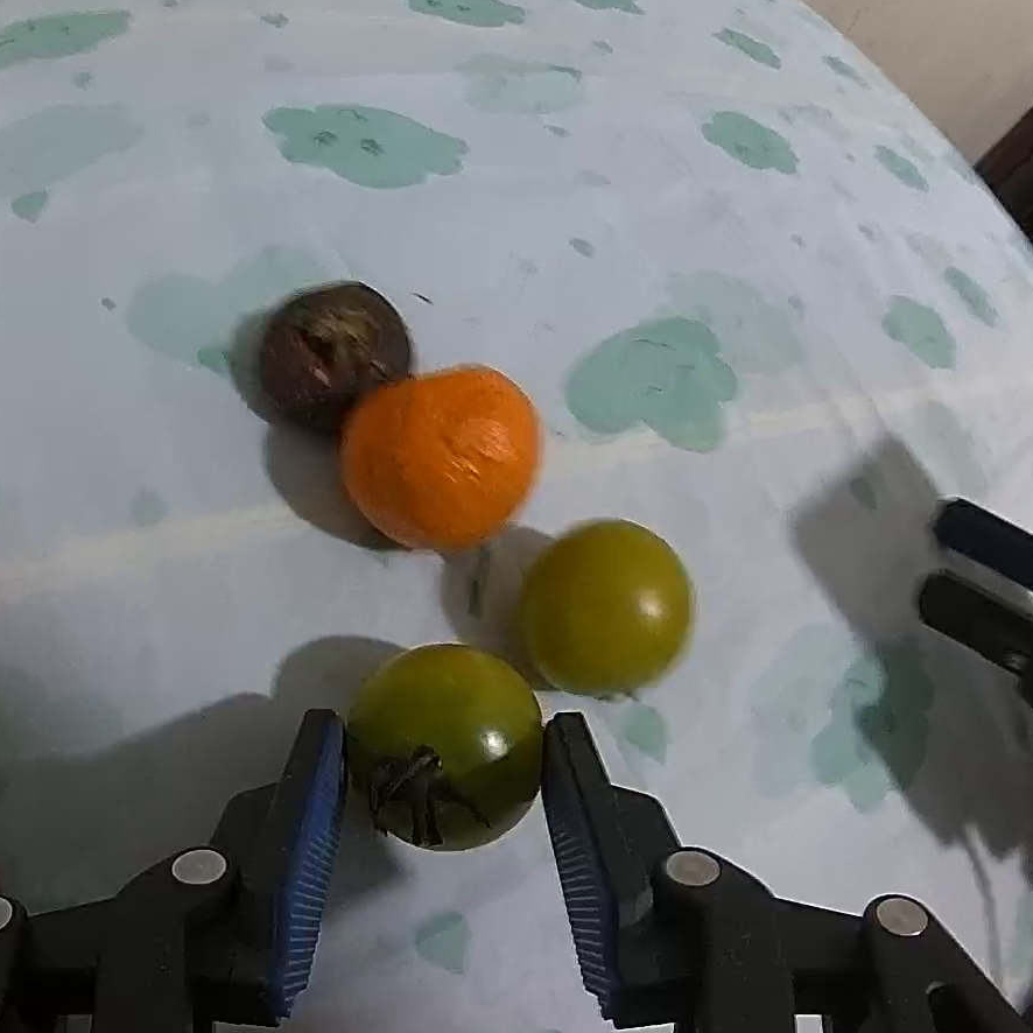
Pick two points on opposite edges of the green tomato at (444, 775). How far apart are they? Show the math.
Actual span ≈ 3.4 cm
Edges: (444, 644), (444, 848)
Span in the image = 848 - 644 = 204 px
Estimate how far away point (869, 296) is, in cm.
26.5
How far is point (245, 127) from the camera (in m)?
0.195
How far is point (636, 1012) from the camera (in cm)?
6.2
